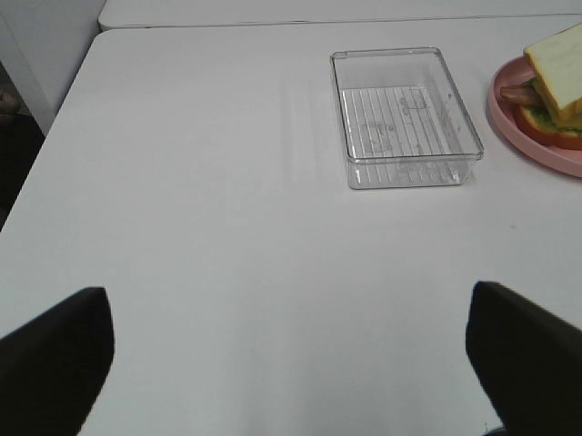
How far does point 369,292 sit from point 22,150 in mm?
501

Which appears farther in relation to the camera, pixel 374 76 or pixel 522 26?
pixel 522 26

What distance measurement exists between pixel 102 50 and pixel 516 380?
680 millimetres

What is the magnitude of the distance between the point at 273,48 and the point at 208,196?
0.929 ft

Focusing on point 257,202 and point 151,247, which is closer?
point 151,247

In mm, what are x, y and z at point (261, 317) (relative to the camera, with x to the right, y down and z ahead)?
(-24, 101, 379)

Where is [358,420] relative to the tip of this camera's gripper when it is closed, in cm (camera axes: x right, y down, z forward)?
(5.0, 12.9, 20.6)

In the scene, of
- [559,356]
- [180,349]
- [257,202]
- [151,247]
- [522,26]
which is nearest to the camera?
[559,356]

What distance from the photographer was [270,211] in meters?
0.454

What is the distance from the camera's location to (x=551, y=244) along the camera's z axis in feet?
1.391

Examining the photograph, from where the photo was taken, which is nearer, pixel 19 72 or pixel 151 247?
pixel 151 247

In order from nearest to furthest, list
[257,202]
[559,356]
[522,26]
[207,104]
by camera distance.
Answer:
[559,356] < [257,202] < [207,104] < [522,26]

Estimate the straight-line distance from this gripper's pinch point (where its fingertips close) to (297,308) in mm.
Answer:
271

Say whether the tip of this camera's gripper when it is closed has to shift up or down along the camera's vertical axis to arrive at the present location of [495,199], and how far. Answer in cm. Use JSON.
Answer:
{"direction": "up", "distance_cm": 3.0}

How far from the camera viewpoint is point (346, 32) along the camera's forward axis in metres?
0.669

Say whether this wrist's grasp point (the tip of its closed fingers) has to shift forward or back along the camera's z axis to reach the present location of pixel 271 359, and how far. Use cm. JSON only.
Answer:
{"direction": "forward", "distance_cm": 23.6}

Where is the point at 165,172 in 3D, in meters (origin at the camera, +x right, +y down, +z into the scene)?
(-0.136, -0.028, 0.491)

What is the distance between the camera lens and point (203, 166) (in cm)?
49.5

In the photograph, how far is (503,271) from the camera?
15.98 inches

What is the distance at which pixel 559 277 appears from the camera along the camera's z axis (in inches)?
15.79

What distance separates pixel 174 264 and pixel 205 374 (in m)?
0.108

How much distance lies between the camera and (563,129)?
489 mm

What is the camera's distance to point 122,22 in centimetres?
69.3

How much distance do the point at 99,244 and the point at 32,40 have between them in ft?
0.892

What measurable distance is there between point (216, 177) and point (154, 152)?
8.6cm

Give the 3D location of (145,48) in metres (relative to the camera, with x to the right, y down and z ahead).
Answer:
(-0.205, -0.215, 0.648)

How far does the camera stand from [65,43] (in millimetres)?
600
